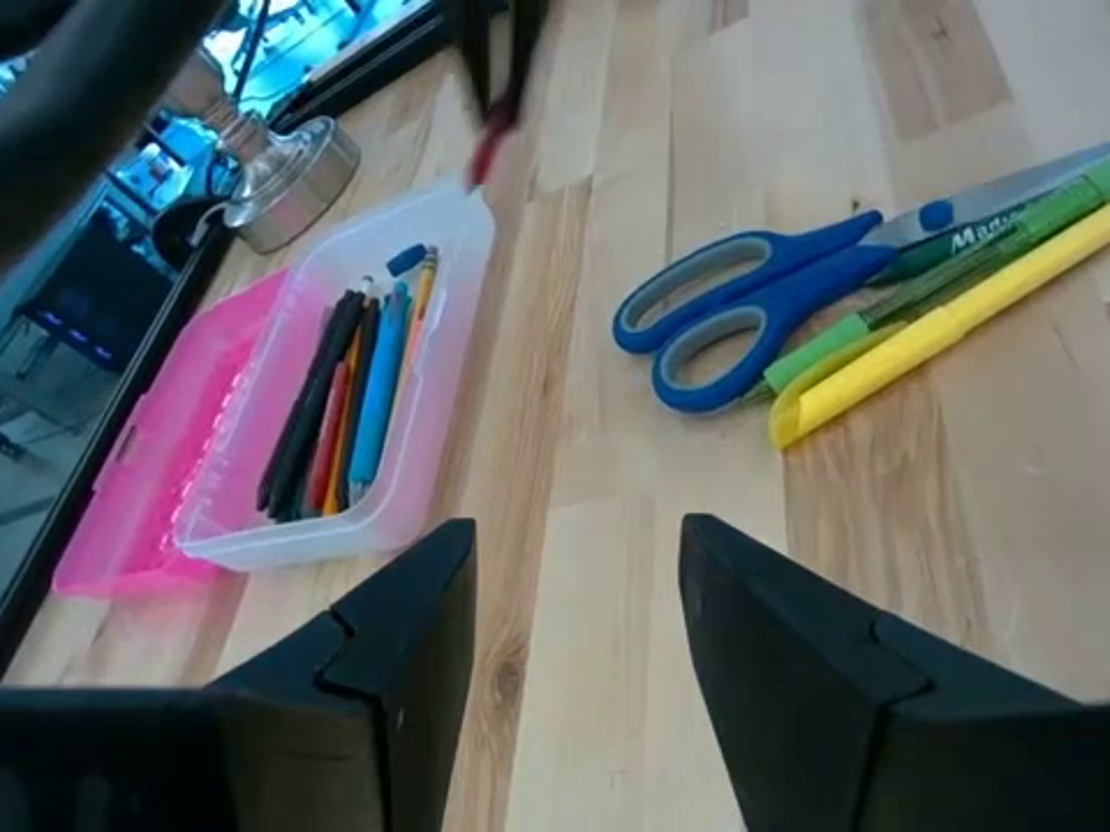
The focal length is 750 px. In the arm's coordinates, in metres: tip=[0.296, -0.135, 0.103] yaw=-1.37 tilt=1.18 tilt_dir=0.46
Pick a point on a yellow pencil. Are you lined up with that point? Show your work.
Yellow pencil: pixel (953, 320)
Going straight down, the gripper lands at: (806, 778)
Offset right in the image ≈ 0.077 m
Offset up in the image ≈ 0.111 m
Image right, in the arm's axes = (cos(yaw), sin(yaw)) = (cos(-1.37), sin(-1.37)) = (0.199, -0.980)
Image up, in the arm's axes = (-sin(yaw), cos(yaw)) = (0.980, 0.199)
Move = offset right · image right + offset up · image up = 0.077 · (0.199, -0.980) + 0.111 · (0.980, 0.199) = (0.124, -0.053) m
Goal = tip + move = (0.296, -0.135) + (0.124, -0.053) = (0.420, -0.188) m
Length of the move = √(0.124² + (-0.053)²) = 0.135 m
Lined up (within 0.02 m)? 0.135 ≥ 0.02, so no
